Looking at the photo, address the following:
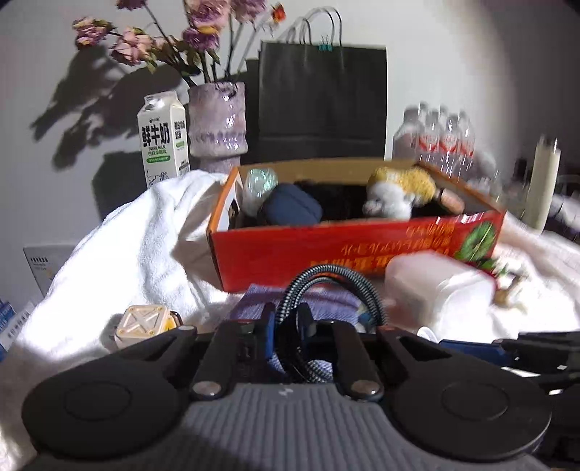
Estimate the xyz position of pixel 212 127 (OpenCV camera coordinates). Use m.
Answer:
(-0.141, -0.216, 0.464)

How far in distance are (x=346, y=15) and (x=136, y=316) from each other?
691 millimetres

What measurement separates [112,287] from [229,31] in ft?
1.541

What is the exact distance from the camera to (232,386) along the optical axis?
0.197 ft

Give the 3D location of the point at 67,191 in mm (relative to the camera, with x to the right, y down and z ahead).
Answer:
(-678, -158, 617)

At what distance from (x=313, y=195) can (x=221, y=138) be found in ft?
0.721

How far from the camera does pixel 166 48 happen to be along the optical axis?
383 millimetres

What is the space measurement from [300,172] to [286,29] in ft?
1.215

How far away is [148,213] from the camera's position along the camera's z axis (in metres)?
0.313

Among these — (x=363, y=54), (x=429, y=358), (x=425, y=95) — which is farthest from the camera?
(x=425, y=95)

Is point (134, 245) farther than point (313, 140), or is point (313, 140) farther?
point (313, 140)

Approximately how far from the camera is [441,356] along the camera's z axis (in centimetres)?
6.9

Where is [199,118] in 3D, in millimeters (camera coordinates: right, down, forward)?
(-167, -236, 457)

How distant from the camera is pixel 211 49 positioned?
36.1 cm

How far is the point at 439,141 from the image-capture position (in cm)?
55.6

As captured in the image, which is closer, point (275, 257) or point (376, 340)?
point (376, 340)

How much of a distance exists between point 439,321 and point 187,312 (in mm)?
206

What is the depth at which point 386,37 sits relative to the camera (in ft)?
1.558

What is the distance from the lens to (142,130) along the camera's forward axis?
41.3 centimetres

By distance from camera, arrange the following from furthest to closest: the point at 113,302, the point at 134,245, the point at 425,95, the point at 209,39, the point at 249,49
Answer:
the point at 425,95 > the point at 249,49 > the point at 209,39 > the point at 134,245 > the point at 113,302

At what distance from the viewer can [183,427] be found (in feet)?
0.143

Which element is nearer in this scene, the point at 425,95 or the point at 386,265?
the point at 386,265

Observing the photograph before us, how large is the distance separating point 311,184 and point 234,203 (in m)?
0.132
